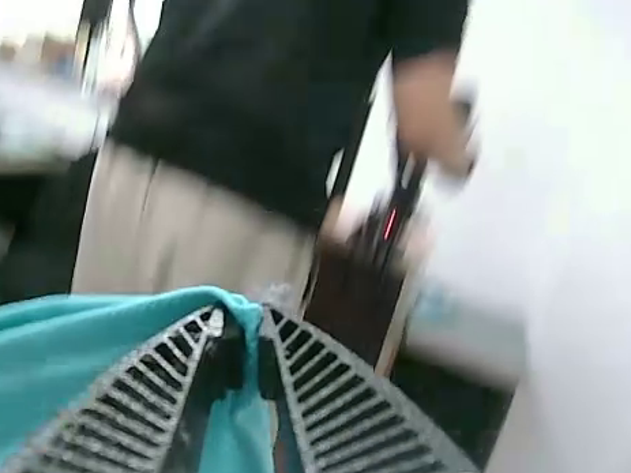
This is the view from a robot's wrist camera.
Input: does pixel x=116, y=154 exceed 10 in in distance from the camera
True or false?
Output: True
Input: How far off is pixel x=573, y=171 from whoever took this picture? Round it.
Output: 1.67 m
